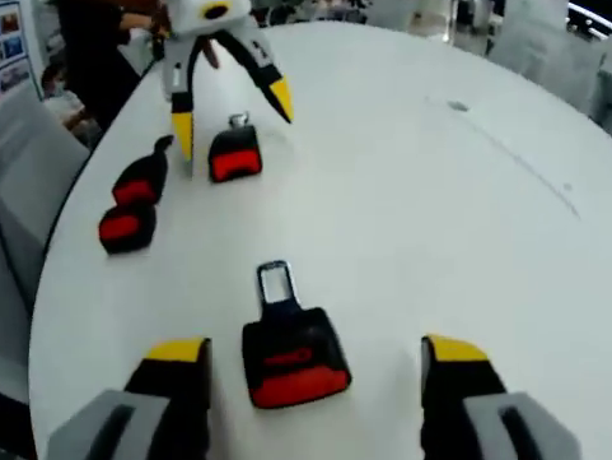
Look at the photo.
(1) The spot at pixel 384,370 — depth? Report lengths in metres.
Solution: about 0.135 m
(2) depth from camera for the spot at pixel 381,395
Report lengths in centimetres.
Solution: about 12.5 cm
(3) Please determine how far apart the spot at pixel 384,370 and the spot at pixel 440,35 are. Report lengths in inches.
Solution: about 225.6 in
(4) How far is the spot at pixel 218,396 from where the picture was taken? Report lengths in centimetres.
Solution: about 12.8 cm
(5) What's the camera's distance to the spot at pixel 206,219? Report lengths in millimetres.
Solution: about 223 mm
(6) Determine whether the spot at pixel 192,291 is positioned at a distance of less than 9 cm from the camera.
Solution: no
